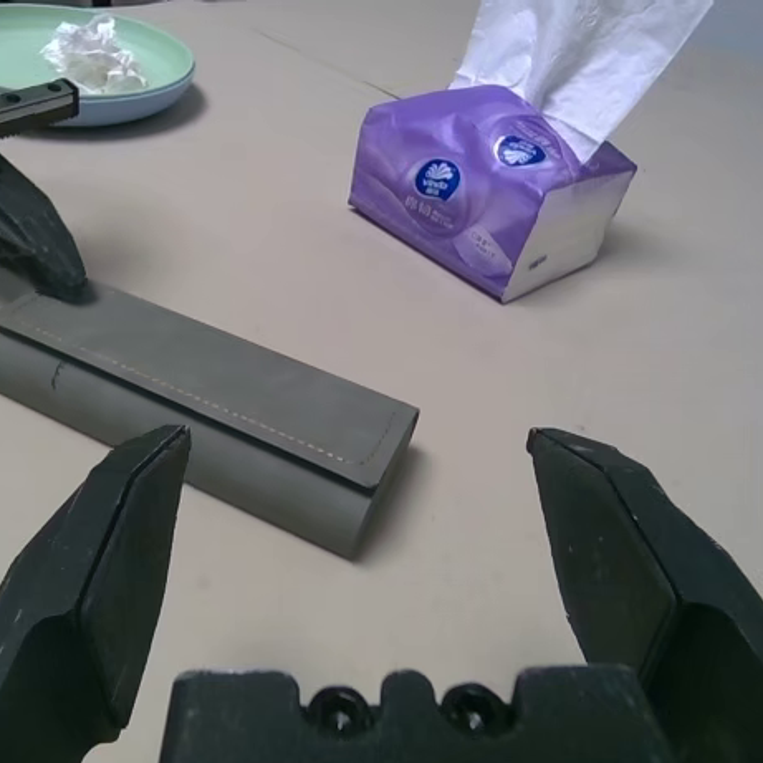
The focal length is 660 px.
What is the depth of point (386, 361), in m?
0.290
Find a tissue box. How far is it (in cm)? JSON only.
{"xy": [467, 172], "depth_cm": 32.7}
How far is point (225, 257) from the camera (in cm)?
34.0
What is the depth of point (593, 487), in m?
0.100
